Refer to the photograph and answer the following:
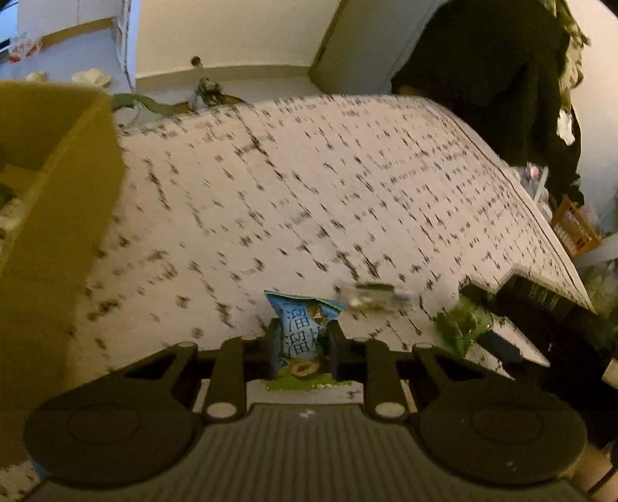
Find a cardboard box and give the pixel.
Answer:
(50,185)

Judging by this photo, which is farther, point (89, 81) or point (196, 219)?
point (89, 81)

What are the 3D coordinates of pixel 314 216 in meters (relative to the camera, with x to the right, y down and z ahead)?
(0.007, -0.033, 0.231)

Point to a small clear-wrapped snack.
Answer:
[372, 296]

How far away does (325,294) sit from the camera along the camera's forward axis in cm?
20.0

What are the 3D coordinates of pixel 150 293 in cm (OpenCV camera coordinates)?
(-9.9, 2.3, 16.2)

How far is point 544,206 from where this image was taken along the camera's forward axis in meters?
0.448

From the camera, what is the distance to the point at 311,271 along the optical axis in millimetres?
205

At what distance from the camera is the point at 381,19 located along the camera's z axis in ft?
2.944

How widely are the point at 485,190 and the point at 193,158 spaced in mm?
374

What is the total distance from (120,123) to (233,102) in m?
0.441

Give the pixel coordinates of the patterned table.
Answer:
(270, 185)

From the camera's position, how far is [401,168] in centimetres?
30.7

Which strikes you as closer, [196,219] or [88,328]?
[88,328]

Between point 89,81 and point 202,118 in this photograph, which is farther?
point 89,81

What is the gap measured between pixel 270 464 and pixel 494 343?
8.43 inches

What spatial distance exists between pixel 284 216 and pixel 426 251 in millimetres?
134

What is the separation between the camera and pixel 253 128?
0.845 ft

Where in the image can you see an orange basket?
(575, 228)

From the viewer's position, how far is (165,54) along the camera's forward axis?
2.686 feet

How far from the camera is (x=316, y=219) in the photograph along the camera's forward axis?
0.230m
